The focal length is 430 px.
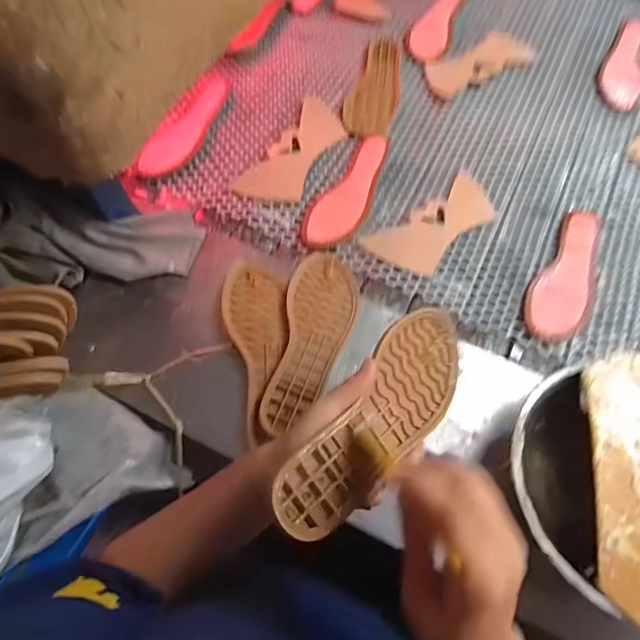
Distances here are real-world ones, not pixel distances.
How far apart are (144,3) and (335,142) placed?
0.319m

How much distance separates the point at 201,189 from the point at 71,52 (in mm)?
262

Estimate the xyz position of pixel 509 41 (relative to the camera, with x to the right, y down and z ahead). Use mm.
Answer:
(342, -501, 776)

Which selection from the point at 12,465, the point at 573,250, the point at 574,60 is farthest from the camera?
the point at 574,60

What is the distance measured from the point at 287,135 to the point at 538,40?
0.506 meters

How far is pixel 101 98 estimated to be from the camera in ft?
1.357

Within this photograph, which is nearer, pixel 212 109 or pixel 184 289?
pixel 184 289

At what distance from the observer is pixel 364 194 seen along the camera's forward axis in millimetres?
629

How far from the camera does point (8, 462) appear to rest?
1.221ft

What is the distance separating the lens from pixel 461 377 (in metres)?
0.498

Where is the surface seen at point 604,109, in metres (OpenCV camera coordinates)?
(0.472, -0.350, 0.714)

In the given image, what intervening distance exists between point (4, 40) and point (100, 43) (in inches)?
3.25

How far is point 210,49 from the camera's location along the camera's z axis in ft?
1.684

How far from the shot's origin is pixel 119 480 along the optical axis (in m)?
0.420

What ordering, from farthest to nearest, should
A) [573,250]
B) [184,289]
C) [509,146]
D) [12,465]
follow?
[509,146], [573,250], [184,289], [12,465]

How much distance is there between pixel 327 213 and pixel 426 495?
0.454 metres

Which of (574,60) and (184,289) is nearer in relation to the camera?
(184,289)

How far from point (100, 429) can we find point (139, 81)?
36.2cm

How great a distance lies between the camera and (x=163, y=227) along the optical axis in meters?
0.543

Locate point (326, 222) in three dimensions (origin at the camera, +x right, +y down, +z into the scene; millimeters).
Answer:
(9, -138, 607)

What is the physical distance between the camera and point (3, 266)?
52.8 centimetres

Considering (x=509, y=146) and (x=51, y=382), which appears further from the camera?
(x=509, y=146)

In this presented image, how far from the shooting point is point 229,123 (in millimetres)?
680
